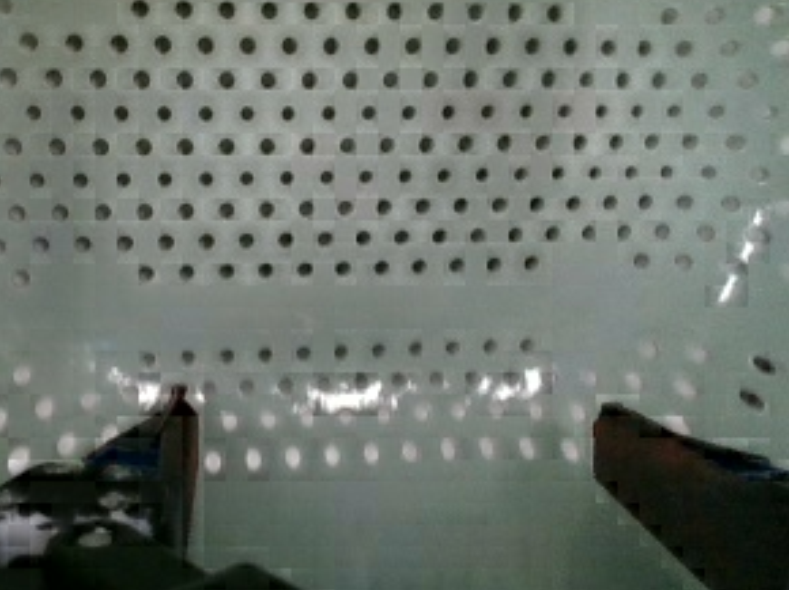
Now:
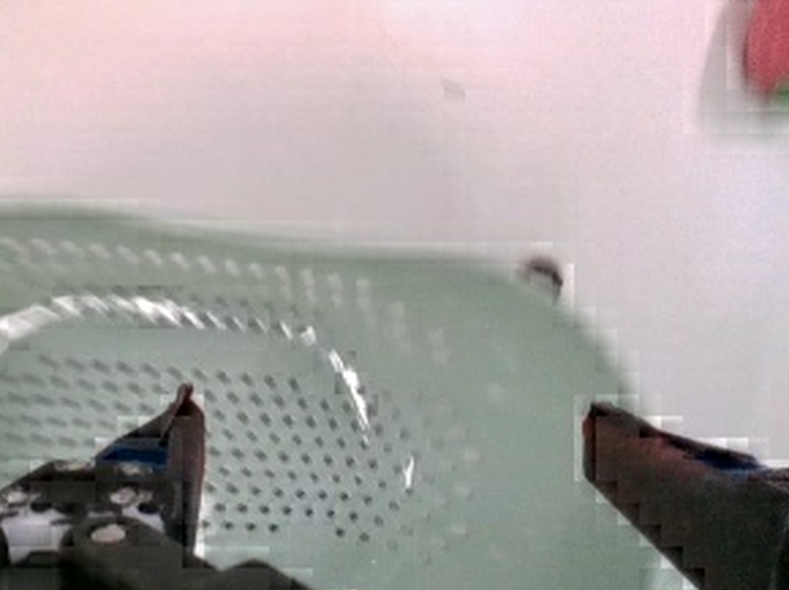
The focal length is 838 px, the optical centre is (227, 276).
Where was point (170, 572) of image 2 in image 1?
on the gripper
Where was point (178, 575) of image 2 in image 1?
on the gripper
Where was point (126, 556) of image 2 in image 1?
on the gripper
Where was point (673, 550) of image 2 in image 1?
on the gripper
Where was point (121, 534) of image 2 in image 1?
on the gripper
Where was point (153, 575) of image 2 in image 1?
on the gripper
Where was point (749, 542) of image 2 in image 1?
on the gripper
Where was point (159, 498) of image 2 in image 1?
on the gripper
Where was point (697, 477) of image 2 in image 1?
on the gripper
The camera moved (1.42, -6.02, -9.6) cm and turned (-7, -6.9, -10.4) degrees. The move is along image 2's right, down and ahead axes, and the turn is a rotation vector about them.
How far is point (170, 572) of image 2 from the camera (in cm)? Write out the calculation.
Match in image 1: it moves with the camera, so can't triangulate
Estimated depth: about 9.5 cm
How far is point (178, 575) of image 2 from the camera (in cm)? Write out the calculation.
Match in image 1: it moves with the camera, so can't triangulate
Estimated depth: about 9.4 cm
